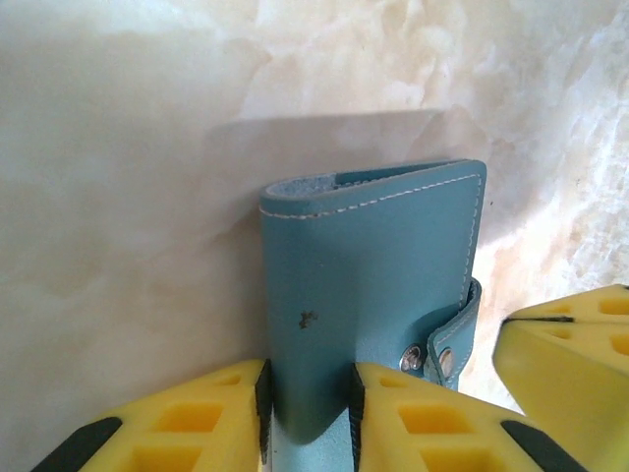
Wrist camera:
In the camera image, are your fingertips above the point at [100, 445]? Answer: Yep.
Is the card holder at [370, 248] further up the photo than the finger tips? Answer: Yep.
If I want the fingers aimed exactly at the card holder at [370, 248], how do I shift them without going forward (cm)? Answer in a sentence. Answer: Move the gripper 1.2 cm to the right and 3.4 cm up.
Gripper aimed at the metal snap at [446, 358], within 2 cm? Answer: Nope.
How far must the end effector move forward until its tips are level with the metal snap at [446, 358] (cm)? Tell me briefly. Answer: About 1.4 cm.
